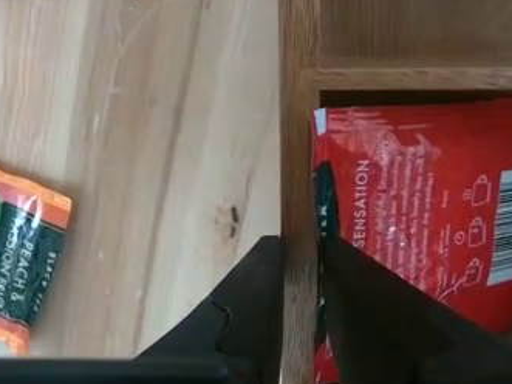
Across and up/down, how far is the red-orange tea sachet at (452, 226) from where the TCP is pointing in m? Reply in plain English.

The planar move that aligns the end effector with the red-orange tea sachet at (452, 226) is 0.035 metres to the right and 0.002 metres up.

From the fingertips, how far forward (along the gripper axis) is the red-orange tea sachet at (452, 226) in m? Reply in plain English.

The along-axis distance from the fingertips to the red-orange tea sachet at (452, 226) works out to 0.008 metres.

